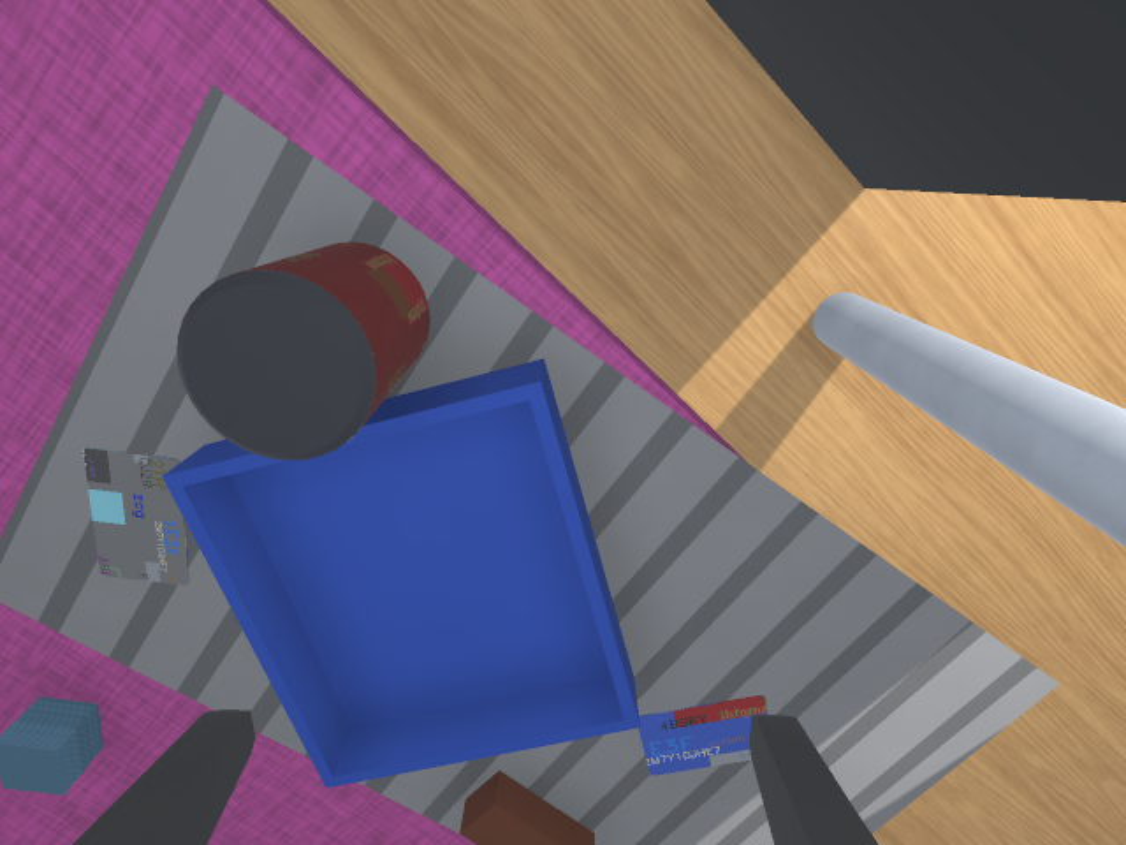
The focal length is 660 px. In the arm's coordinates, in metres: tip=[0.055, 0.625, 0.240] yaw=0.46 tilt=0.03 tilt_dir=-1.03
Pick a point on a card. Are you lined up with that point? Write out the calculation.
Card: at (136, 516)
Where the gripper would land: (552, 321)
Gap right in the picture ≈ -0.248 m
Gap up in the picture ≈ -0.115 m
Picture right, in the arm's axes = (cos(yaw), sin(yaw)) = (cos(0.46), sin(0.46)) = (0.896, 0.444)
Picture up, in the arm's axes = (-sin(yaw), cos(yaw)) = (-0.444, 0.896)
Move = gap right × picture right + gap up × picture up = -0.248 × (0.896, 0.444) + (-0.115) × (-0.444, 0.896) = (-0.171, -0.213) m
Target = tip + move = (0.055, 0.625) + (-0.171, -0.213) = (-0.116, 0.412) m
Length of the move = √((-0.171)² + (-0.213)²) = 0.273 m
Lined up (within 0.02 m)? 0.273 ≥ 0.02, so no
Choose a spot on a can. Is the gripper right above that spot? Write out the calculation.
Can: at (301, 347)
Where the gripper would land: (552, 321)
Gap right in the picture ≈ -0.088 m
Gap up in the picture ≈ 0.014 m (measured in the arm's xy plane; from this camera angle, the point appears below the landing spot)
Picture right, in the arm's axes = (cos(yaw), sin(yaw)) = (cos(0.46), sin(0.46)) = (0.896, 0.444)
Picture up, in the arm's axes = (-sin(yaw), cos(yaw)) = (-0.444, 0.896)
Move = gap right × picture right + gap up × picture up = -0.088 × (0.896, 0.444) + 0.014 × (-0.444, 0.896) = (-0.085, -0.027) m
Target = tip + move = (0.055, 0.625) + (-0.085, -0.027) = (-0.030, 0.598) m
Length of the move = √((-0.085)² + (-0.027)²) = 0.089 m
Lined up (within 0.02 m)? 0.089 ≥ 0.02, so no
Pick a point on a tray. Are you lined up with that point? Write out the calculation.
Tray: at (421, 581)
Where the gripper would land: (552, 321)
Gap right in the picture ≈ -0.082 m
Gap up in the picture ≈ -0.158 m
Picture right, in the arm's axes = (cos(yaw), sin(yaw)) = (cos(0.46), sin(0.46)) = (0.896, 0.444)
Picture up, in the arm's axes = (-sin(yaw), cos(yaw)) = (-0.444, 0.896)
Move = gap right × picture right + gap up × picture up = -0.082 × (0.896, 0.444) + (-0.158) × (-0.444, 0.896) = (-0.003, -0.178) m
Target = tip + move = (0.055, 0.625) + (-0.003, -0.178) = (0.052, 0.447) m
Length of the move = √((-0.003)² + (-0.178)²) = 0.178 m
Lined up (within 0.02 m)? 0.178 ≥ 0.02, so no
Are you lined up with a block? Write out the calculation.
Block: at (518, 817)
Where the gripper would land: (552, 321)
Gap right in the picture ≈ -0.026 m
Gap up in the picture ≈ -0.327 m
Picture right, in the arm's axes = (cos(yaw), sin(yaw)) = (cos(0.46), sin(0.46)) = (0.896, 0.444)
Picture up, in the arm's axes = (-sin(yaw), cos(yaw)) = (-0.444, 0.896)
Move = gap right × picture right + gap up × picture up = -0.026 × (0.896, 0.444) + (-0.327) × (-0.444, 0.896) = (0.122, -0.305) m
Target = tip + move = (0.055, 0.625) + (0.122, -0.305) = (0.177, 0.320) m
Length of the move = √(0.122² + (-0.305)²) = 0.328 m
Lined up (within 0.02 m)? 0.328 ≥ 0.02, so no
